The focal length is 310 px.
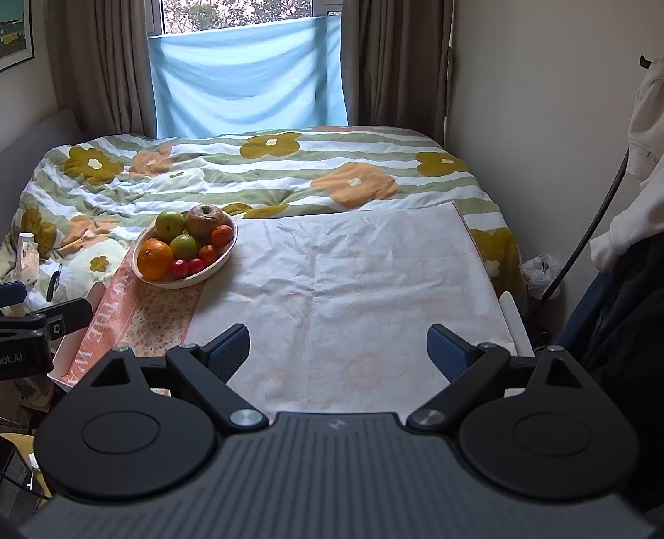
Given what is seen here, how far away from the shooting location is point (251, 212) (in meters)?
0.891

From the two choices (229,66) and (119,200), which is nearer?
(119,200)

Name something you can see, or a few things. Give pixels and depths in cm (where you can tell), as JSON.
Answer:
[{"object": "pale floral cloth", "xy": [353, 290], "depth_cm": 45.3}, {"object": "black cable", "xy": [598, 220]}]

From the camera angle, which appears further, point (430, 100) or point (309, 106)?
point (309, 106)

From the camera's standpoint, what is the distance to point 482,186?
4.110 feet

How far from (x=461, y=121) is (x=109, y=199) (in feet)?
5.373

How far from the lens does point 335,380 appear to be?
1.135ft

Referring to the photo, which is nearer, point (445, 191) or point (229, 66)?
point (445, 191)

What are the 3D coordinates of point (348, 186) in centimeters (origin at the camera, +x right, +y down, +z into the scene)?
(4.1, -23.4, 102.0)

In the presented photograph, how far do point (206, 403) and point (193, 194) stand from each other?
1.109 m

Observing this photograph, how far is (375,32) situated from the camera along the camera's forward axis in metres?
1.236

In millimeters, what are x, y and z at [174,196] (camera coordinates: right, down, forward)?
(-599, -223, 1019)

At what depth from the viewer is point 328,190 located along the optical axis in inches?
39.48

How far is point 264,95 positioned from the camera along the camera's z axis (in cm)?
154.4

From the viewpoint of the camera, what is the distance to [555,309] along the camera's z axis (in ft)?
2.718

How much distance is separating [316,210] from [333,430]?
0.877 meters

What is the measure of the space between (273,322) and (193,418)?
14.31 inches

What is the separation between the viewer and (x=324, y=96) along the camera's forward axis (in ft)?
5.270
